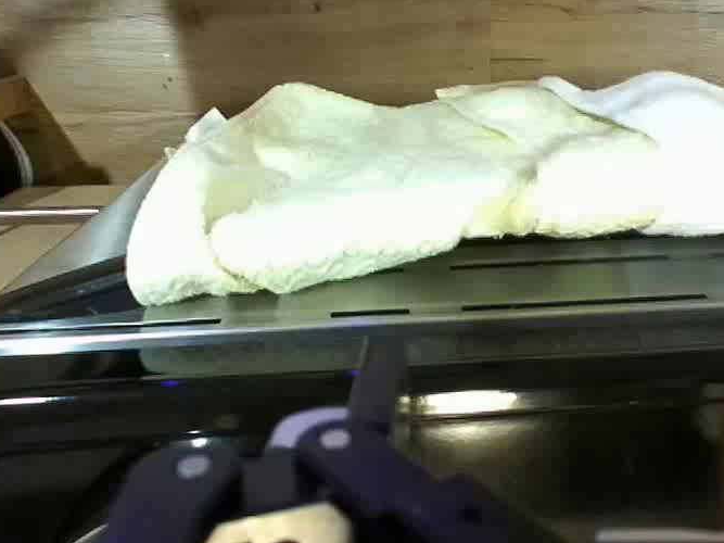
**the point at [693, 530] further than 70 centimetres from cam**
Nope

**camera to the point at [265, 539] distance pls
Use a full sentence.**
The estimated depth of the point at [265, 539] from the camera is 11.5 centimetres.

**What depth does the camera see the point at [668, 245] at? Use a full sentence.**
The point at [668, 245] sits 45.8 centimetres from the camera.

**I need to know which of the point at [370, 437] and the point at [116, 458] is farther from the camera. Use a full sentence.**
Between the point at [370, 437] and the point at [116, 458], the object deeper in the scene is the point at [116, 458].

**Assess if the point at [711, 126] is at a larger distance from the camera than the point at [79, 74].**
Nope

